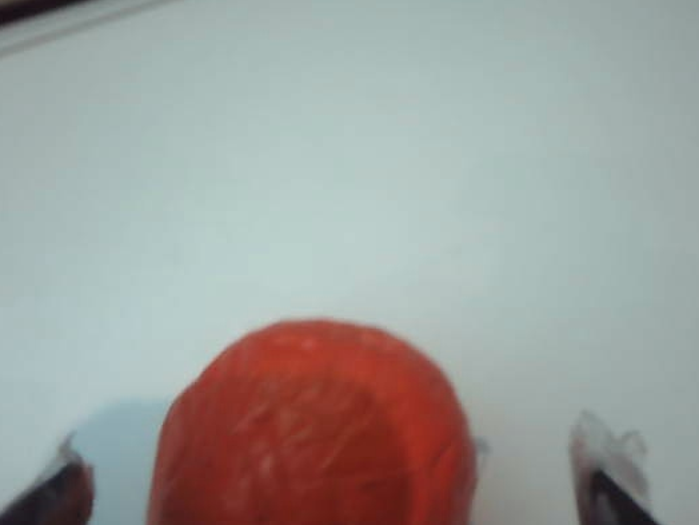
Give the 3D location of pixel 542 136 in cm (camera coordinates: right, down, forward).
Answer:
(8.6, -5.6, 26.3)

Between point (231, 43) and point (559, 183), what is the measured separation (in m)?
0.155

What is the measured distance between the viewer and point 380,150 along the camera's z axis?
0.246 m

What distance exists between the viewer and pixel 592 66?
0.296 meters

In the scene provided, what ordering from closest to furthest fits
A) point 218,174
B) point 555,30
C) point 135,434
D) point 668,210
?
point 135,434, point 218,174, point 668,210, point 555,30

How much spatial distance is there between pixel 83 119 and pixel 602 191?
20.8 centimetres

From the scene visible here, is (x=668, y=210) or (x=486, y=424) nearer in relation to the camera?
(x=486, y=424)

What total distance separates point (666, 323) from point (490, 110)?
117 millimetres

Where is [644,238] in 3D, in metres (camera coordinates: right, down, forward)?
(0.119, -0.010, 0.239)

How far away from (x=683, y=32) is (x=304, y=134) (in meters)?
0.232

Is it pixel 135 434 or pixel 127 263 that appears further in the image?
pixel 127 263

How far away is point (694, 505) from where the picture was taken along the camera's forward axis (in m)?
0.183

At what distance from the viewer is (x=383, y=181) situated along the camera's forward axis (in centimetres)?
23.7

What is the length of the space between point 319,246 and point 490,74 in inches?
5.16

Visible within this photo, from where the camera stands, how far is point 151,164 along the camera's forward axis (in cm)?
22.6

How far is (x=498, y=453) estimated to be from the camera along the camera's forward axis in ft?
0.606

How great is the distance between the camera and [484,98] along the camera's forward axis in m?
0.272

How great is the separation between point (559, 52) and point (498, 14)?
39mm

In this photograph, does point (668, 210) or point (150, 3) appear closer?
point (668, 210)

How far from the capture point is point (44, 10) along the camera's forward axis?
26.2 cm

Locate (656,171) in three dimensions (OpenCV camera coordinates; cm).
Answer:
(13.6, -4.0, 26.1)

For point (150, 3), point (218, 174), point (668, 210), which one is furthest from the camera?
point (150, 3)

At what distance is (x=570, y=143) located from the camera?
263 millimetres
